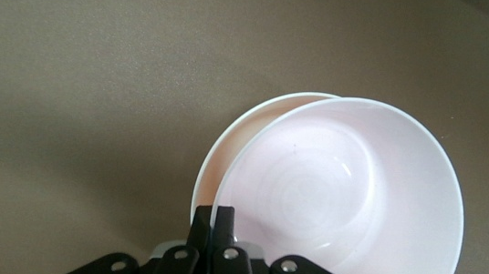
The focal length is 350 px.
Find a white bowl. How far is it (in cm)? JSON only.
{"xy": [344, 185], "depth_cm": 19.1}
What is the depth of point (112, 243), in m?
0.201
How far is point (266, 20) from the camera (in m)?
0.218
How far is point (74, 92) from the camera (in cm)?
19.7
